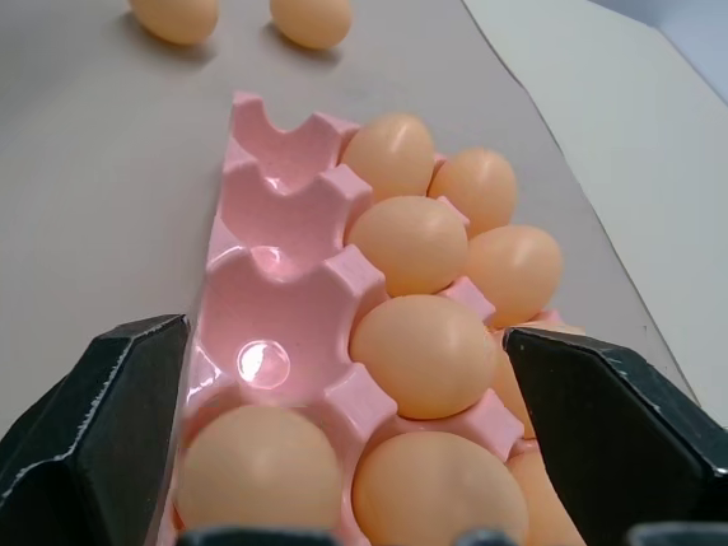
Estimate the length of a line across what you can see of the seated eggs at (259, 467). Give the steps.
True size ≈ 3.7 cm
Opposite edges: (180, 467), (339, 469)
Apparent size = √((339 - 180)² + (469 - 467)²) = 159 px
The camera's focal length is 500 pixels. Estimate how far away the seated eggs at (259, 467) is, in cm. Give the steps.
Depth = focal length × true size / apparent size = 500 × 3.7 / 159 = 11.6 cm
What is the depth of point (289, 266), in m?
0.184
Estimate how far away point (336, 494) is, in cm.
11.2
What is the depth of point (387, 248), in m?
0.169
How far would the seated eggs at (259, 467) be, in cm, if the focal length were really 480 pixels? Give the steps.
Depth = focal length × true size / apparent size = 480 × 3.7 / 159 = 11.2 cm
